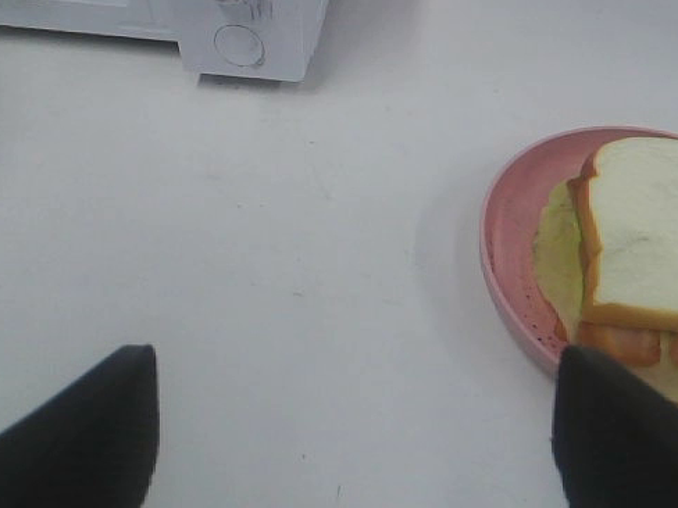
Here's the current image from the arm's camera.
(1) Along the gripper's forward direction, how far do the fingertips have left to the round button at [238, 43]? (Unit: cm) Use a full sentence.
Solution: Looking down the gripper's axis, the fingertips are behind the round button at [238, 43] by 41.2 cm.
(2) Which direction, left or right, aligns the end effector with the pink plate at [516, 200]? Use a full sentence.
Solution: To reach the pink plate at [516, 200], the hand has to go right.
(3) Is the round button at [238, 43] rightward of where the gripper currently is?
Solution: No.
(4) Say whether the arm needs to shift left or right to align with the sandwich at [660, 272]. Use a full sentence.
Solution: To bring the tool in line with the sandwich at [660, 272], nudge it right.
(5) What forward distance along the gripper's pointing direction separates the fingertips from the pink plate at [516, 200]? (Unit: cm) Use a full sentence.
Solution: The fingertips would draw level with the pink plate at [516, 200] after a forward move of 32.1 cm.
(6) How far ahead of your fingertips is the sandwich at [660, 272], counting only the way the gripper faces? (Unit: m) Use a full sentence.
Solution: For the fingertips to be even with the sandwich at [660, 272], the arm must advance 0.234 m.
